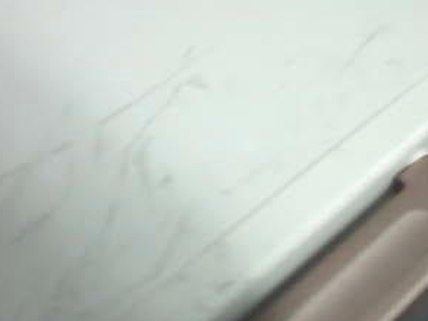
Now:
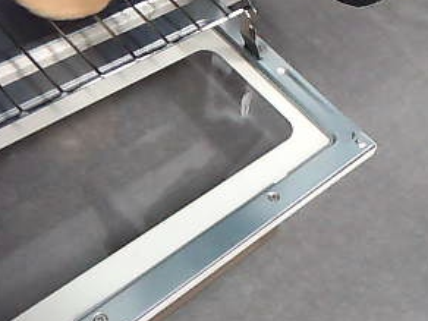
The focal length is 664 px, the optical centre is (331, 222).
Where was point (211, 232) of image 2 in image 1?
out of view
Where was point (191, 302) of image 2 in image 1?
out of view
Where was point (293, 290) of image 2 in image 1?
out of view
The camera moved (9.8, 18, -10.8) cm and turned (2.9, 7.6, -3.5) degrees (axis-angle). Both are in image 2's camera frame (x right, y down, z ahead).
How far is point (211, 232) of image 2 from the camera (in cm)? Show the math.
Match in image 1: out of view, so can't triangulate
Estimated depth ≈ 37.2 cm
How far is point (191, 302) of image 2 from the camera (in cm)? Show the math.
Match in image 1: out of view, so can't triangulate
Estimated depth ≈ 39.3 cm
